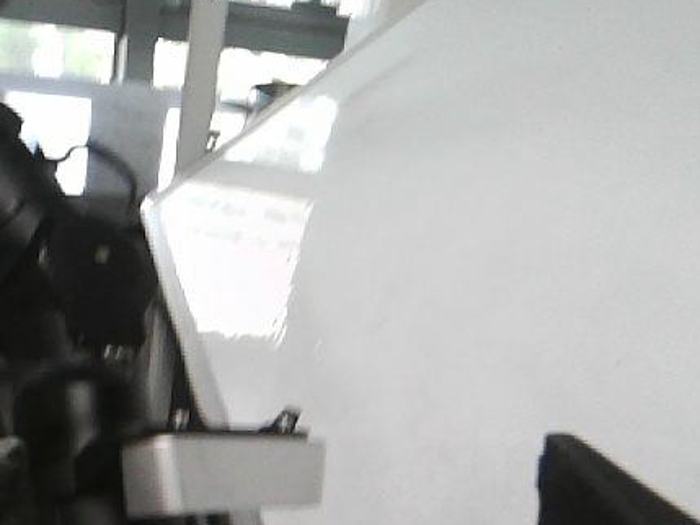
Laterally, the whiteboard at (550, 227) lies away from the gripper tips by 169 millimeters to the right.
The remaining forward travel before the fingers are even with the whiteboard at (550, 227) is 387 millimeters.
